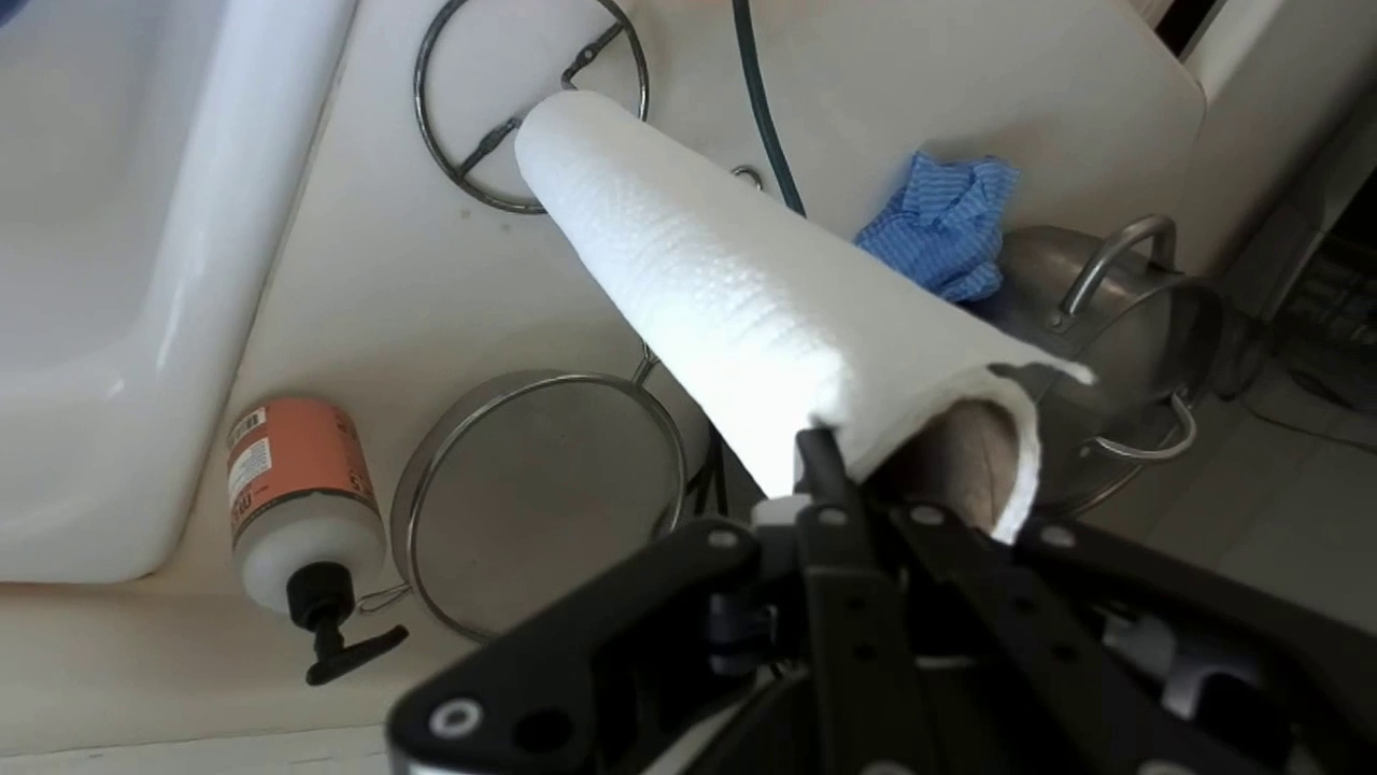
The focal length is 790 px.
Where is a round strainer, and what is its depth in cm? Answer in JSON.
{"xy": [542, 482], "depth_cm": 55.2}
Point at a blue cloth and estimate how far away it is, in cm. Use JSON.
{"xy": [934, 238], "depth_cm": 57.1}
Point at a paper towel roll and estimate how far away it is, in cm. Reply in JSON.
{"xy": [805, 342], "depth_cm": 16.6}
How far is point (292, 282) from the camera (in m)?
0.41
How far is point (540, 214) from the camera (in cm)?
45.8
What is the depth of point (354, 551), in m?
0.38
